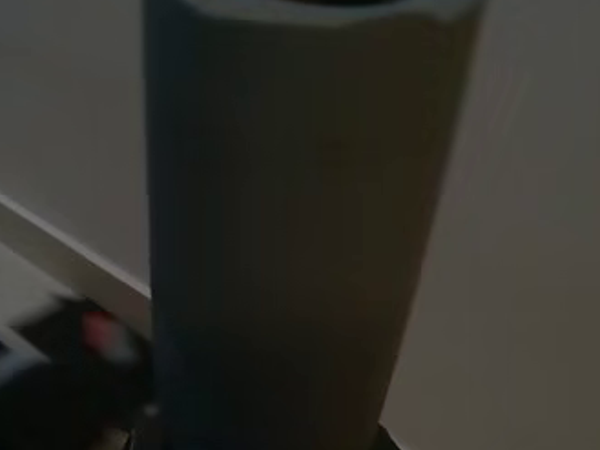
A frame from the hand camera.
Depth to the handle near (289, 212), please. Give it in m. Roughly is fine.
Maybe 0.06 metres.
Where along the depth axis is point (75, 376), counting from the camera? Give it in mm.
Its depth is about 848 millimetres.
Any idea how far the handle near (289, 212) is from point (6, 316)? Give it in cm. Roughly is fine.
Best guess: 105 centimetres.
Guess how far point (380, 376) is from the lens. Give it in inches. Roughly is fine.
It's 3 inches away.
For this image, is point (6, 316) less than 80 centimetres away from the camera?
No
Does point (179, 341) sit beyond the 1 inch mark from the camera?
Yes
